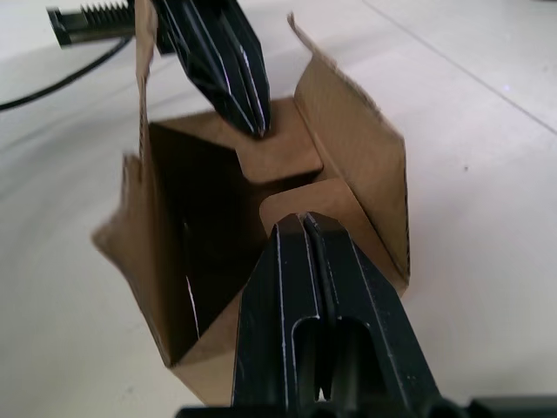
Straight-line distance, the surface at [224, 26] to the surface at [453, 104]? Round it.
0.16m.
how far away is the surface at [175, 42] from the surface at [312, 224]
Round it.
0.11m.
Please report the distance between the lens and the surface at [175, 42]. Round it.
0.15m.
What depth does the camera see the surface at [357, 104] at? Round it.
0.11m.
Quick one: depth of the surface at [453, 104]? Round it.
0.22m.
